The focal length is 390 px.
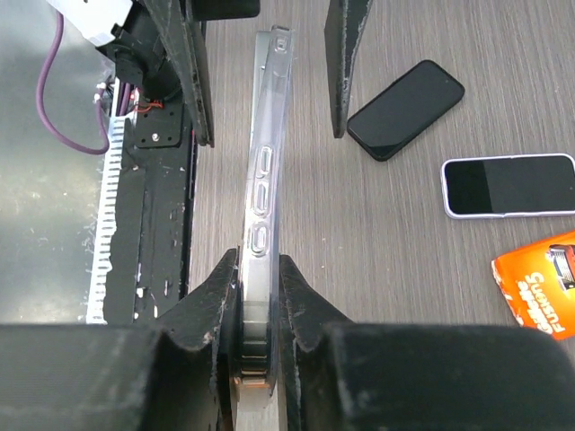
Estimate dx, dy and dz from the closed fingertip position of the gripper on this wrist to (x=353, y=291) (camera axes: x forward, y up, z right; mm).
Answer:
(326, -75, 90)

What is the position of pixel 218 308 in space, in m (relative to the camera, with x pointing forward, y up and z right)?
(0.089, -0.022, -0.016)

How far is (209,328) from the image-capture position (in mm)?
78

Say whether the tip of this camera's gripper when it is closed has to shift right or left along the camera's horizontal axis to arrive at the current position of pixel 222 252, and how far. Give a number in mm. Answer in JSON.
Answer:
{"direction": "left", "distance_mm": 75}

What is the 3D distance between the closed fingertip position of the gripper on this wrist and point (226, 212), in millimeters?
377

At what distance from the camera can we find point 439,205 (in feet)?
1.61

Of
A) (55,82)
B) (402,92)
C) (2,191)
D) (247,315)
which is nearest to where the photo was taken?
(247,315)

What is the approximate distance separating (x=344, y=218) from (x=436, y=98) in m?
0.20

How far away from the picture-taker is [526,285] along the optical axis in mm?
437

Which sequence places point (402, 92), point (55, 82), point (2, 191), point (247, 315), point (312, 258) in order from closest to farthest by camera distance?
point (247, 315)
point (312, 258)
point (402, 92)
point (2, 191)
point (55, 82)

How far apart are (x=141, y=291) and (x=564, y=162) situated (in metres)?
0.55

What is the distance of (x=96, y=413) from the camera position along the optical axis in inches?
1.16

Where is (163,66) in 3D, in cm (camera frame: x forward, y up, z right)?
(51.3, 20.0, -16.7)

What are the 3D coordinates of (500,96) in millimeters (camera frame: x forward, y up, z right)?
(519, 155, 278)

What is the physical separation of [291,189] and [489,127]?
0.27 m

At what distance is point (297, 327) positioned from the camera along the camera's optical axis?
78 mm

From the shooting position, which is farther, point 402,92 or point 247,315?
point 402,92

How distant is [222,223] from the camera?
0.52 meters

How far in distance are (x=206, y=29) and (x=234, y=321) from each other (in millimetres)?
606

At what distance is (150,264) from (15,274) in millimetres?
202

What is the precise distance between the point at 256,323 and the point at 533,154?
1.662 ft

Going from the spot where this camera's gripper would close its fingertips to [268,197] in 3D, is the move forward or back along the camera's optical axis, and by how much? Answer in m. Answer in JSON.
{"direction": "back", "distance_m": 0.024}

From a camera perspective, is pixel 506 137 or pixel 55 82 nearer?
pixel 506 137

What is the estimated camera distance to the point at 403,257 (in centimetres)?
47.9

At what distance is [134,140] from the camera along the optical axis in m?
0.56

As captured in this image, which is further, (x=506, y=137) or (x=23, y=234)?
(x=23, y=234)

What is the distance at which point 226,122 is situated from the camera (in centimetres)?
55.3
